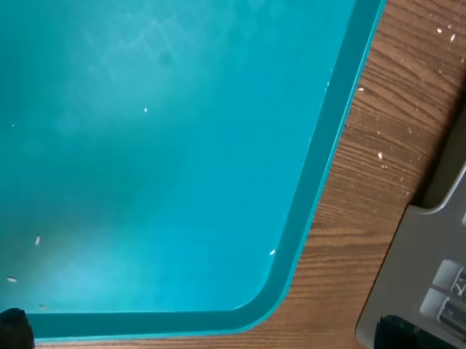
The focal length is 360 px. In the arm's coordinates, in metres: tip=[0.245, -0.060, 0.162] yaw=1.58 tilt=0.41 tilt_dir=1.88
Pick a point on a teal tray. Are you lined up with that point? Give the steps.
Teal tray: pixel (95, 137)
Spot straight below the gripper: (105, 172)
Gap right in the picture ≈ -0.005 m
Gap up in the picture ≈ 0.024 m
Picture right, in the arm's axes = (cos(yaw), sin(yaw)) = (cos(1.58), sin(1.58)) = (-0.009, 1.000)
Picture up, in the arm's axes = (-sin(yaw), cos(yaw)) = (-1.000, -0.009)
Move = gap right × picture right + gap up × picture up = -0.005 × (-0.009, 1.000) + 0.024 × (-1.000, -0.009) = (-0.024, -0.005) m
Target = tip + move = (0.245, -0.060) + (-0.024, -0.005) = (0.221, -0.065) m
Distance to move = √((-0.024)² + (-0.005)²) = 0.025 m
Lined up (within 0.02 m)? 0.025 ≥ 0.02, so no
